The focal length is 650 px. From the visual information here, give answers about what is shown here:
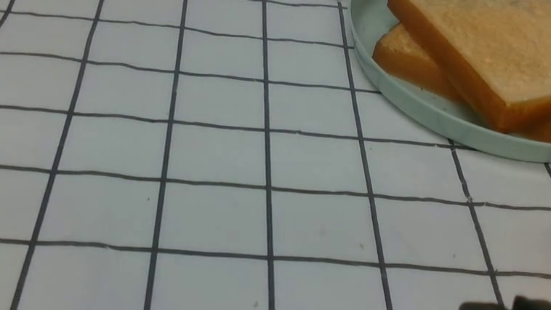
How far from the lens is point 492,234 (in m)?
0.295

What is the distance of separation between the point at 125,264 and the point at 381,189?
0.122 meters

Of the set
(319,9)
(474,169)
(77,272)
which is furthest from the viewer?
(319,9)

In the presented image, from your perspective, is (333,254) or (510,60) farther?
(510,60)

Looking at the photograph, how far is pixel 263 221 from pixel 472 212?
0.098 meters

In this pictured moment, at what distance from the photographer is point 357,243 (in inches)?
10.97

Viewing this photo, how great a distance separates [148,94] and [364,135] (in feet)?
0.360

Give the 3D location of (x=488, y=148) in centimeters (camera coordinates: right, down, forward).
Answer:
(10.4, -0.3, 32.6)

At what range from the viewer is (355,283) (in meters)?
0.263

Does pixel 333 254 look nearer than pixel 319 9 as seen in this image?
Yes

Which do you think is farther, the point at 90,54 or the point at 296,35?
the point at 296,35

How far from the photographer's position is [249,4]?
0.399 metres

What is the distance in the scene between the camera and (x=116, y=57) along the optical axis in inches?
13.54

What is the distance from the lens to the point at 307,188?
0.298 m

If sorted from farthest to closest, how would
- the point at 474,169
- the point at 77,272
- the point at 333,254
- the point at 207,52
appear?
the point at 207,52, the point at 474,169, the point at 333,254, the point at 77,272

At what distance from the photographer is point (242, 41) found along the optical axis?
37.2cm

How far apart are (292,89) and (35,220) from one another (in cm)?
15.0

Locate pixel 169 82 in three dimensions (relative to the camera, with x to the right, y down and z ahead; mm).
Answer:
(-55, -37, 336)

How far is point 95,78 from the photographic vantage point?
0.329 m

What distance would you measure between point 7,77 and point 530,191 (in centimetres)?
25.8

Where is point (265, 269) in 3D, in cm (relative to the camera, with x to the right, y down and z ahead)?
(-0.4, 4.6, 26.2)

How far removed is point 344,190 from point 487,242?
6.6 cm

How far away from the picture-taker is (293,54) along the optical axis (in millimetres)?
370
